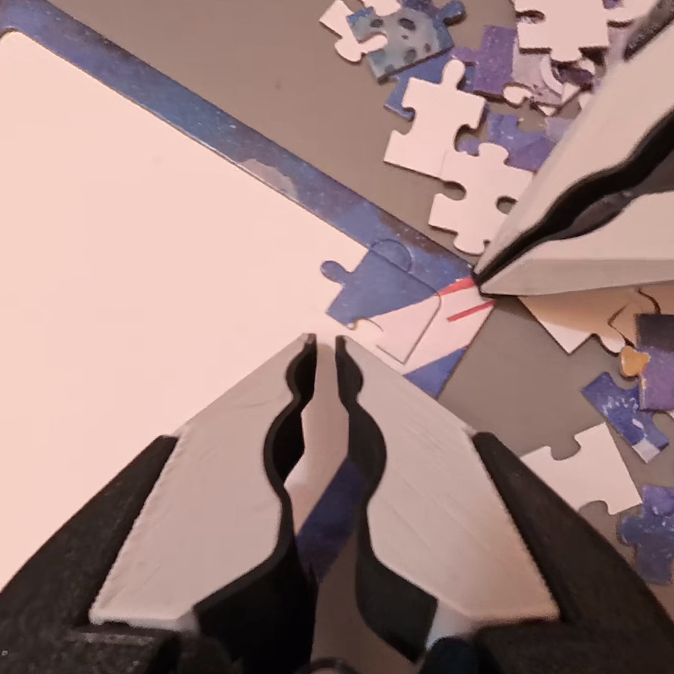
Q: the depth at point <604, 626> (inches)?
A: around 2.3 in
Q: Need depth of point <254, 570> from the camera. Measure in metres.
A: around 0.065 m
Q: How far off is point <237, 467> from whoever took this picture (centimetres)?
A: around 8.5 cm
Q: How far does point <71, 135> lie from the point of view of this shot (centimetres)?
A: around 17.8 cm
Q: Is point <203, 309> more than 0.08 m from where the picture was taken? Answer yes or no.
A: yes
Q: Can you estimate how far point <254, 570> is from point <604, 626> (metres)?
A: around 0.047 m
